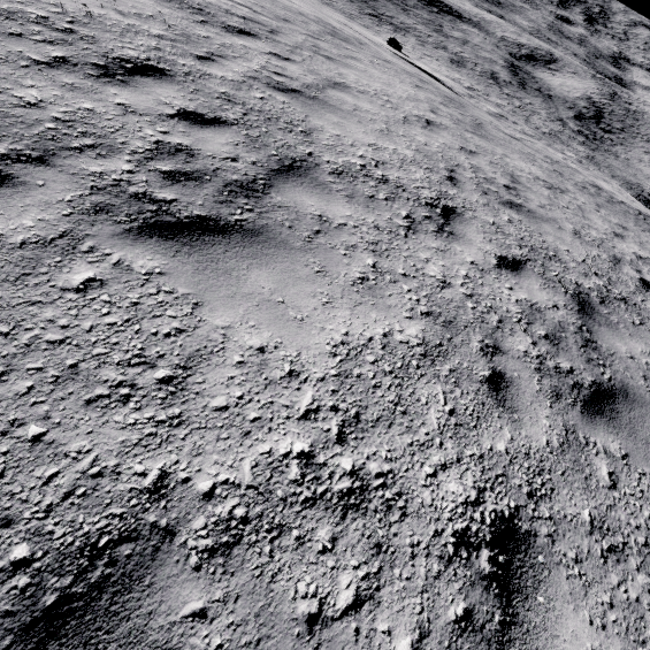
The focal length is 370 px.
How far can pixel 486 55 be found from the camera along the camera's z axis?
6117 cm

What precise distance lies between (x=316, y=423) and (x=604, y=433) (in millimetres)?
2783

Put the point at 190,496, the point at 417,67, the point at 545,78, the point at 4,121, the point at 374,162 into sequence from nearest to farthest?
the point at 190,496 → the point at 4,121 → the point at 374,162 → the point at 417,67 → the point at 545,78

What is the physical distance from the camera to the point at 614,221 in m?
9.56

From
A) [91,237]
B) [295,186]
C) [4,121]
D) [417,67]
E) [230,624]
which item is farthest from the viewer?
[417,67]

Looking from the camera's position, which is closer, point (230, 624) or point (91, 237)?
point (230, 624)

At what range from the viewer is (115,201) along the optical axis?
2.83m

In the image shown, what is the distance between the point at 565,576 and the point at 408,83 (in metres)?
12.1

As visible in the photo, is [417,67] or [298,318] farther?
[417,67]

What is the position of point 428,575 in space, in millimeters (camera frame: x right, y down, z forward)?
(542, 1321, 1914)

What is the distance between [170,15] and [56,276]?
6.43 metres

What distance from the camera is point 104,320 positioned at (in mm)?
2169

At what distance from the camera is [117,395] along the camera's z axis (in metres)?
1.92

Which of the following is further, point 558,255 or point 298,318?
point 558,255

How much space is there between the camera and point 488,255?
4707 millimetres

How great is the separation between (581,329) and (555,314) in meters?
0.38

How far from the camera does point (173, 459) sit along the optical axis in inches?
71.5

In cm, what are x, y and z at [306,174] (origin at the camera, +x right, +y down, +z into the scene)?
(-22, -172, 426)

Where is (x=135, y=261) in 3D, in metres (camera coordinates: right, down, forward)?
(-1.32, -0.44, 2.53)

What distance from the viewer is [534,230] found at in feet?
20.0

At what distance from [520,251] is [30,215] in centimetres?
548

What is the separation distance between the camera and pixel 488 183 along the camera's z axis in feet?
22.4

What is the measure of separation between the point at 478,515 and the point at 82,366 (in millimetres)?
2457
